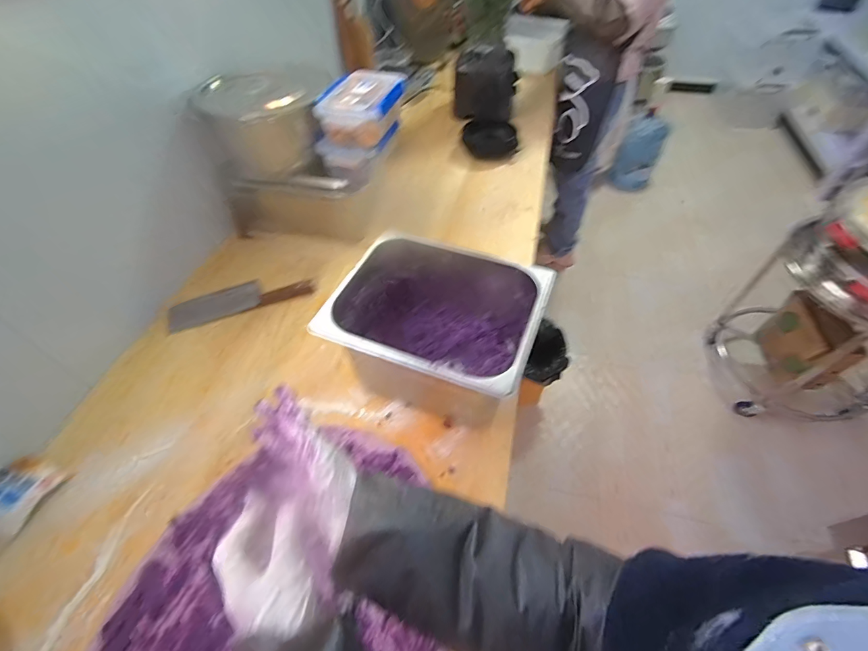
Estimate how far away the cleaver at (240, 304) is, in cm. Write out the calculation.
Opposite edges: (167, 325), (314, 281)
Real size ~ 33.3 cm
Size in the image = sqrt((314 - 167)**2 + (325 - 281)**2) = 153 px
Focal length ~ 400 px
Distance = focal length * real size / size in the image = 400 * 33.3 / 153 = 87.1 cm
